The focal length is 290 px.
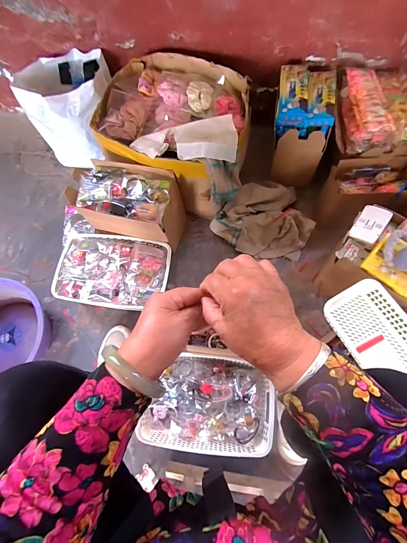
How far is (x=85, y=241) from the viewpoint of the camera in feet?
2.60

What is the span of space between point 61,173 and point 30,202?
0.470 ft

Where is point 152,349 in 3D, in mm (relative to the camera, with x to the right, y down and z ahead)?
(-48, 72, 266)

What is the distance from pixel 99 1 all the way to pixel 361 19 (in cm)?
65.6

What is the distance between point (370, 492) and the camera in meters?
0.23

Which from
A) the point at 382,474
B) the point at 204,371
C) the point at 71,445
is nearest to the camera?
the point at 382,474

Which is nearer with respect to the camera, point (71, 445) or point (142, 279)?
point (71, 445)

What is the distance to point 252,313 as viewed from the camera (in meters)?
0.25

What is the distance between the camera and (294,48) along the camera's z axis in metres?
0.78

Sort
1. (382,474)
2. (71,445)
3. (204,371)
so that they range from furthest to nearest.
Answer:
1. (204,371)
2. (71,445)
3. (382,474)

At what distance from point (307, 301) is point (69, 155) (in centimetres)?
87.5

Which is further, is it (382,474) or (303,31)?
(303,31)

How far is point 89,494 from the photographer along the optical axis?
0.25 meters

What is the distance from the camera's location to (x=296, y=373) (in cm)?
24.6

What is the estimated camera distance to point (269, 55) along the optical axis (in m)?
0.80

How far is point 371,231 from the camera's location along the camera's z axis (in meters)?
0.62

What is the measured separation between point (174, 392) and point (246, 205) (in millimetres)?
536

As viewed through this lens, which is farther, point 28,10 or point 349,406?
point 28,10

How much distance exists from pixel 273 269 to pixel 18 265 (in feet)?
2.85

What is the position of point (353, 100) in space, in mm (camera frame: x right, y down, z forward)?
(388, -444, 738)

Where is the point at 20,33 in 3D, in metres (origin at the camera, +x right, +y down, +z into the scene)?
(-0.532, -0.691, 0.826)

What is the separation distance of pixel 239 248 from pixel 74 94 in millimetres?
621

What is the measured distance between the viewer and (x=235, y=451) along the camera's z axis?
24.56 inches
